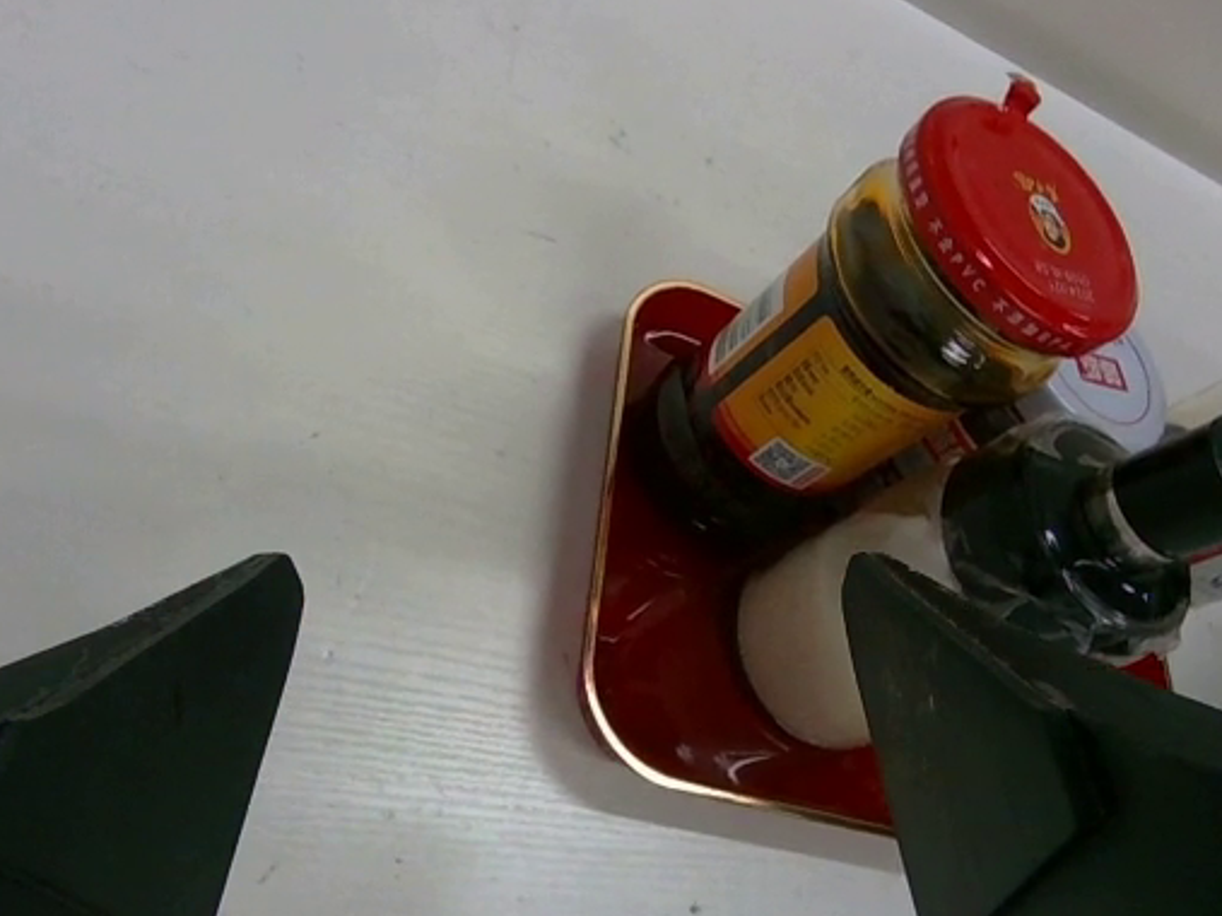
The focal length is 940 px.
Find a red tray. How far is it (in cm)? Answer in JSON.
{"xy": [671, 705], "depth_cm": 26.9}
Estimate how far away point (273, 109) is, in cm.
29.6
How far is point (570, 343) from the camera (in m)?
0.311
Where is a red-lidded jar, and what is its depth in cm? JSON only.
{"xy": [970, 266], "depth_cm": 18.9}
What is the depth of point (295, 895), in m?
0.208
